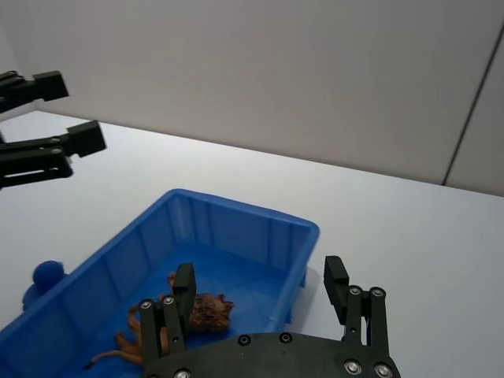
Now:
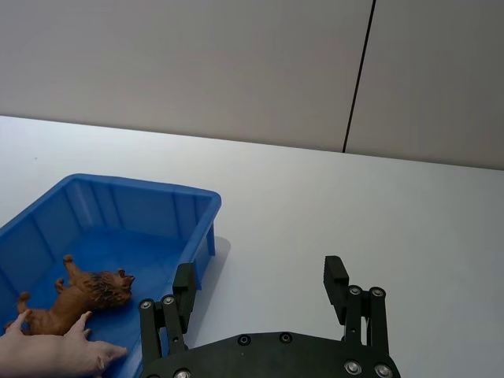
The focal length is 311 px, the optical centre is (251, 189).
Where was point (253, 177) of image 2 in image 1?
[342, 204]
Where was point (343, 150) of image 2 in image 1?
[443, 183]
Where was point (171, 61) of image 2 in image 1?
[266, 80]
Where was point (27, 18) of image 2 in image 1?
[141, 39]
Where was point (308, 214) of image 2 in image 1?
[405, 253]
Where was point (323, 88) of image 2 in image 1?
[428, 115]
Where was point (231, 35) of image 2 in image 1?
[332, 56]
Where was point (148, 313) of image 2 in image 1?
on the gripper
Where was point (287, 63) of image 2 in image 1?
[390, 86]
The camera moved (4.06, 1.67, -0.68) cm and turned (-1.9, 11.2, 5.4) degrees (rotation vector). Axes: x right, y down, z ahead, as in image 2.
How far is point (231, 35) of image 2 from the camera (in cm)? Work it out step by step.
Same point in image 1: (332, 56)
Lens distortion: small
Without the rotation = (332, 56) rotated by (1.9, -11.2, -5.4) degrees = (257, 43)
Shift in x = 257 - 231 = 26 px
Pixels from centre = 257 - 251 = 6 px
Depth = (focal length * move right - pixels from centre * move ahead) / shift = (311 * 4.06 - 6 * (-0.68)) / 26 = (1262.66 - (-4.08)) / 26 = 1266.74 / 26 = 48.7 cm
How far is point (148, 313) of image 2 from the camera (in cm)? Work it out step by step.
Same point in image 1: it moves with the camera, so can't triangulate
Depth by eye ≈ 14.3 cm
